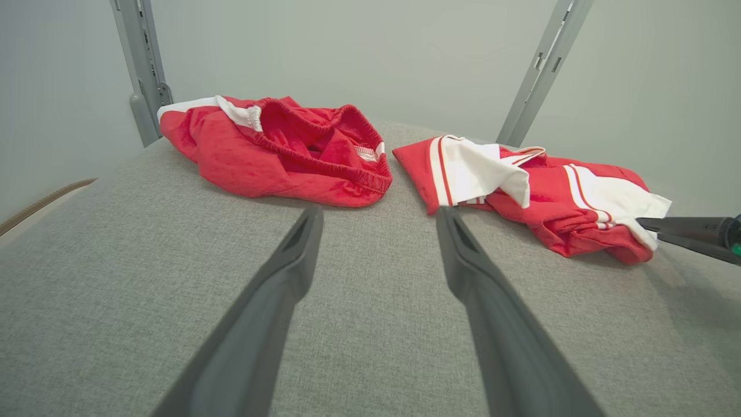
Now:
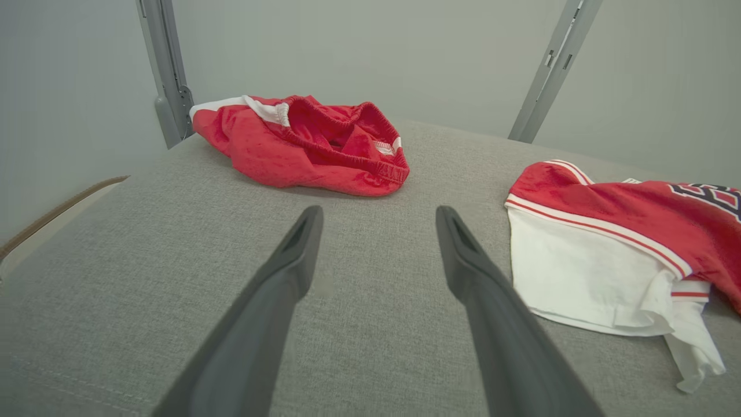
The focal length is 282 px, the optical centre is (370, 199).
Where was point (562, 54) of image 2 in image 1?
[551, 57]
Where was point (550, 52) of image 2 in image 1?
[539, 54]
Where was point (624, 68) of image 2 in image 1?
[612, 71]
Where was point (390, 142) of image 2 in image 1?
[373, 148]
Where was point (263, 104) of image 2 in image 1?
[235, 106]
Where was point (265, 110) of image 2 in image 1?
[236, 113]
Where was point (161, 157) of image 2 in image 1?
[126, 162]
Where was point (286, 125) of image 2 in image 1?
[258, 130]
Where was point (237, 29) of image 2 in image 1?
[218, 24]
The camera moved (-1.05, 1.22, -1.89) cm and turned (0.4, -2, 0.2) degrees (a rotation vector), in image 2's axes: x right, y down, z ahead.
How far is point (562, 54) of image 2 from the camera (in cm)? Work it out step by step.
Match in image 1: (551, 57)
Lens distortion: small
Without the rotation = (551, 57) rotated by (-0.4, 2, -0.2) degrees = (564, 56)
Shift in x = 564 - 562 = 2 px, too small to triangulate
Depth by eye ≈ 67.7 cm
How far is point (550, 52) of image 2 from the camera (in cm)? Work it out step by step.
Match in image 1: (539, 54)
Lens distortion: small
Without the rotation = (539, 54) rotated by (-0.4, 2, -0.2) degrees = (552, 53)
Shift in x = 552 - 550 = 2 px, too small to triangulate
Depth by eye ≈ 67.8 cm
